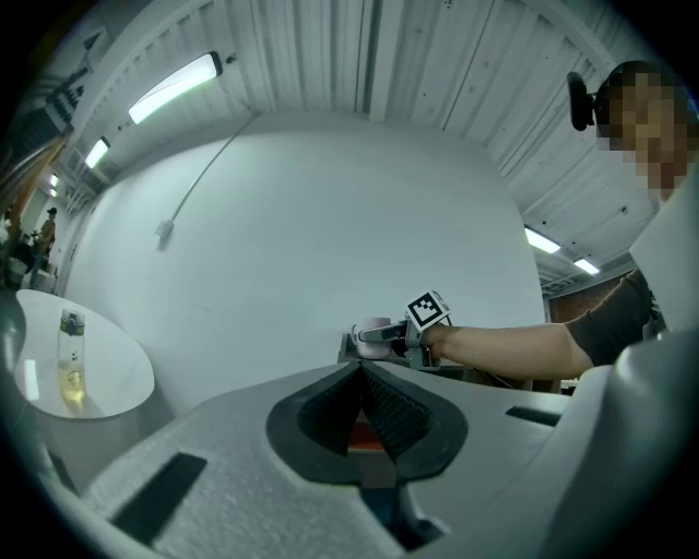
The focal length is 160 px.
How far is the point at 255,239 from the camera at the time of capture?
1.900 ft

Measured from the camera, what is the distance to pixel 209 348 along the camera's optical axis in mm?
449

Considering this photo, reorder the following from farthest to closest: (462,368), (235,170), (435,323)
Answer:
(235,170)
(462,368)
(435,323)

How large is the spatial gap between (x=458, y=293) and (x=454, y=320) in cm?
10.4

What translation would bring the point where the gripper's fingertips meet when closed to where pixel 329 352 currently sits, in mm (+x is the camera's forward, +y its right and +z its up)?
(366, -78, -171)

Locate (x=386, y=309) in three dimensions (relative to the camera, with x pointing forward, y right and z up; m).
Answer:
(0.521, 0.109, -0.100)

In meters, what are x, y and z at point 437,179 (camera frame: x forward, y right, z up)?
(0.736, 0.447, 0.523)

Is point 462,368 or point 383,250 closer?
point 462,368

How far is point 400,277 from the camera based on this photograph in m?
0.557

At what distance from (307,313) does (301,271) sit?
147mm

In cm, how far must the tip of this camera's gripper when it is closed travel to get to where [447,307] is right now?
26.2

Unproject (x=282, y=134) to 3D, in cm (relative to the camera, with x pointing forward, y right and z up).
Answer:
(81.7, -45.3, 93.3)

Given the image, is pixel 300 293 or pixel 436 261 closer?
pixel 300 293

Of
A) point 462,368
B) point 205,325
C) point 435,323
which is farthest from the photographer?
point 205,325

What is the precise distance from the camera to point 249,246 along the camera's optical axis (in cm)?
57.0

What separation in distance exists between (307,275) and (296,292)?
0.217ft

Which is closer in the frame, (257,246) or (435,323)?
(435,323)

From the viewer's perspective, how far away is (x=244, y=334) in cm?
47.5

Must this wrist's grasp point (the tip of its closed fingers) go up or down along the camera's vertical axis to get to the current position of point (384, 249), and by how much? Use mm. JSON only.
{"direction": "up", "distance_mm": 160}

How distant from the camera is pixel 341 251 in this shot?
1.894ft

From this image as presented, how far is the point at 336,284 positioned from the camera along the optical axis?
1.772 ft

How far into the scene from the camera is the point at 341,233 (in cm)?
60.0

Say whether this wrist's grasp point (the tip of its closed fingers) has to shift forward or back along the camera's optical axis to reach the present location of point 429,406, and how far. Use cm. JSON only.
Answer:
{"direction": "back", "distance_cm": 5.2}

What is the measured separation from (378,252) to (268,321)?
444 millimetres

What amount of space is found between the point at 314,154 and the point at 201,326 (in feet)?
3.128

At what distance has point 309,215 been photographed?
0.620 metres

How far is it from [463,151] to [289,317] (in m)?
1.509
